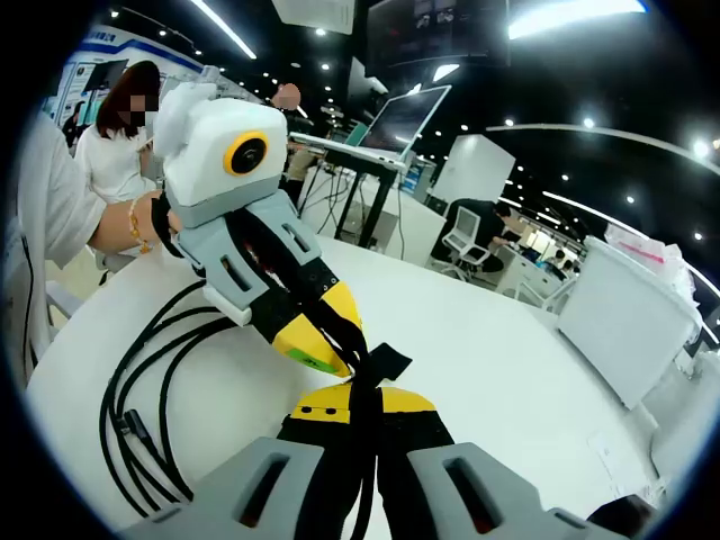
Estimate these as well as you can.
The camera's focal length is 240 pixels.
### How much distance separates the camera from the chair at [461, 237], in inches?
117.6in

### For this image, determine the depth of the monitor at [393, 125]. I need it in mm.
586mm

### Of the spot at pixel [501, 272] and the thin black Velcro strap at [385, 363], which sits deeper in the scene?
the spot at pixel [501, 272]

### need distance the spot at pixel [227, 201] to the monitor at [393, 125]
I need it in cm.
61.2cm

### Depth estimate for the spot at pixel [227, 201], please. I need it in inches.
4.7in

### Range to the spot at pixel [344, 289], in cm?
15.3cm

